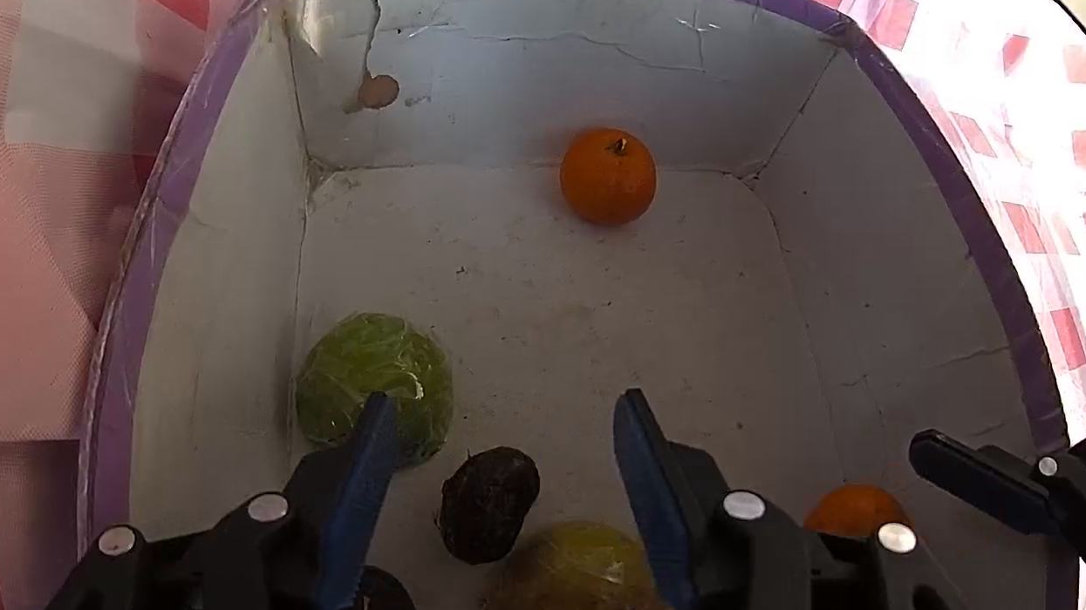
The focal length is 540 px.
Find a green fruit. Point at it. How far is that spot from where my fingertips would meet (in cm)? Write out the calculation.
Where the fingertips would meet: pixel (507, 414), depth ≈ 13.1 cm
Green fruit: pixel (372, 367), depth ≈ 17.3 cm
Ahead = object depth - fingertip depth = 17.3 - 13.1 = 4.2 cm
Right of the fingertips ≈ -4.5 cm
Down from the fingertips ≈ -0.4 cm
Straight-line distance = sqrt(ahead^2 + right^2 + down^2) = sqrt(4.2^2 + (-4.5)^2 + (-0.4)^2) = 6.2 cm
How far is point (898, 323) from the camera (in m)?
0.180
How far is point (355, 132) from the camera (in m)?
0.231
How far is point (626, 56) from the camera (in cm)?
21.5
